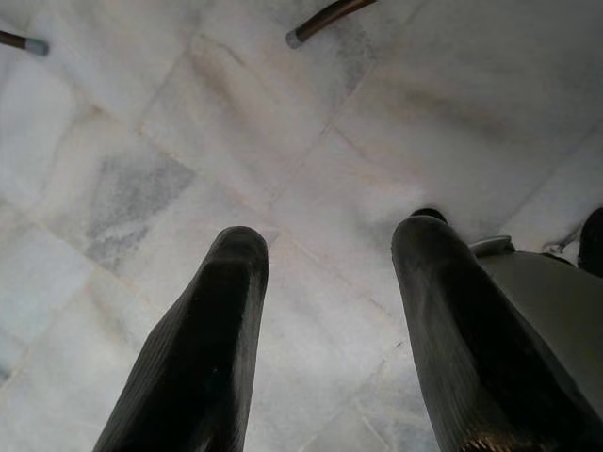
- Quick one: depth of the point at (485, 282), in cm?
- 7.0 centimeters
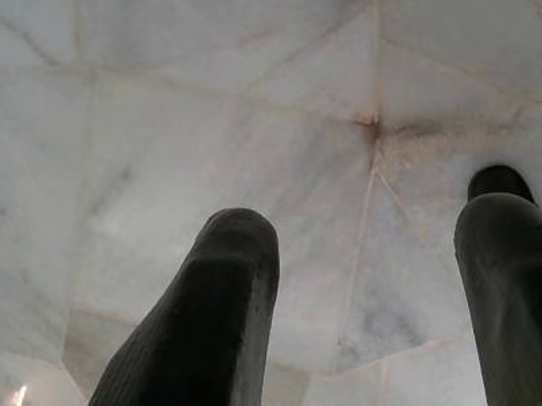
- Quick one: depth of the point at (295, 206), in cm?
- 65.6 centimeters
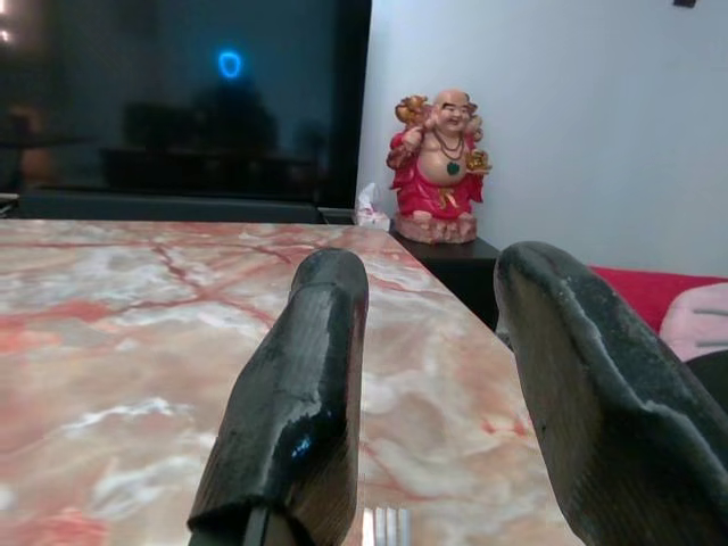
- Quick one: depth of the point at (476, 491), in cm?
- 27.2 centimeters
